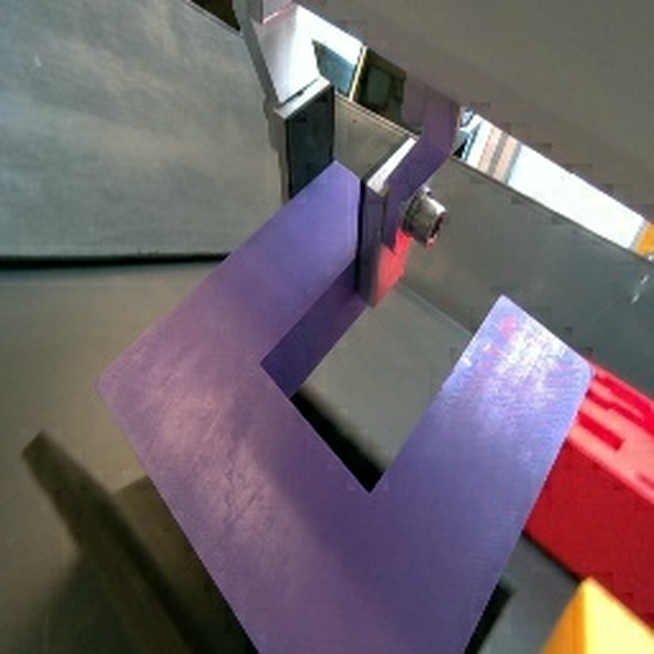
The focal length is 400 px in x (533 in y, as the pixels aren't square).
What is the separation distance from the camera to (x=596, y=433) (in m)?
0.265

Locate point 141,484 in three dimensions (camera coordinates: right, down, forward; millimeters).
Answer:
(-67, 45, 149)

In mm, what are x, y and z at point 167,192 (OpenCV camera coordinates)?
(-124, -81, 322)

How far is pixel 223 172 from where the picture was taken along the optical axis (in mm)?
385

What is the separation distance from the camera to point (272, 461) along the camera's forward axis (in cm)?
14.5

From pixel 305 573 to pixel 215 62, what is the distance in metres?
0.406

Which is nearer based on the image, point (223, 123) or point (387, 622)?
point (387, 622)

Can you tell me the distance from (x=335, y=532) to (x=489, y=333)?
9.1 centimetres

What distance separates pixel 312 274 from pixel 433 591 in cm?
10.7

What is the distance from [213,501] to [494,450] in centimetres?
10.2

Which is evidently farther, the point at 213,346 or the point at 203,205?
the point at 203,205

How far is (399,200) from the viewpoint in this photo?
0.160 meters

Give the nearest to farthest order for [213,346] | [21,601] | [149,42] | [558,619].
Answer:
[21,601], [213,346], [558,619], [149,42]

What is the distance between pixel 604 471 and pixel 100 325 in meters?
0.281

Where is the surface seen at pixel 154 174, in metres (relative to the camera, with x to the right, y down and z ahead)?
(-0.132, -0.091, 0.316)

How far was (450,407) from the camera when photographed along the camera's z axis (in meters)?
0.154

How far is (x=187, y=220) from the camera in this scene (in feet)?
1.094

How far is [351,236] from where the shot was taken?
0.636 ft

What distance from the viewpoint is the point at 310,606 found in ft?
0.408

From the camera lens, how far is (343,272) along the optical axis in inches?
7.29

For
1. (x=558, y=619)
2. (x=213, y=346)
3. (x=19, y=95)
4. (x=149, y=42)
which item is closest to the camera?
(x=213, y=346)

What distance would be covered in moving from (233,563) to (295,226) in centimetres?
11.8

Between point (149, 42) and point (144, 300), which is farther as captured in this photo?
point (149, 42)
